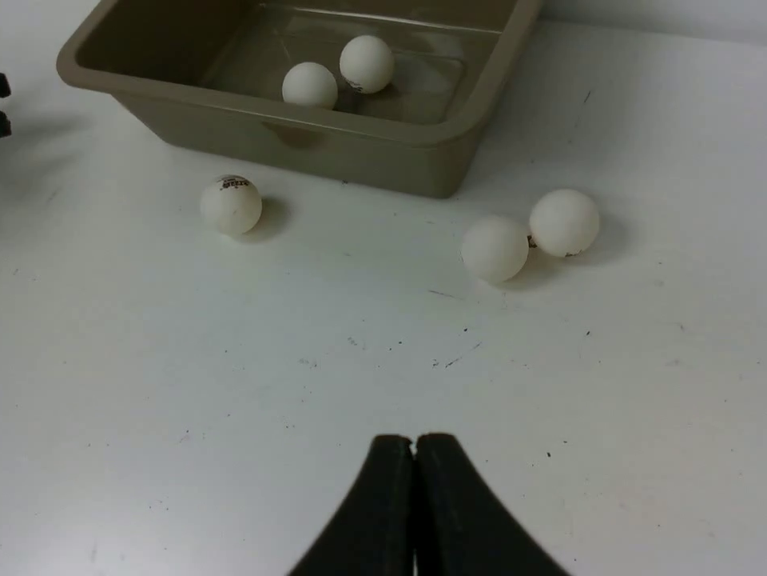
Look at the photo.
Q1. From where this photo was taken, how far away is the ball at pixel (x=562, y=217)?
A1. 41.8 centimetres

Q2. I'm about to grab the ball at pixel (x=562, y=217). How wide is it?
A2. 3.9 centimetres

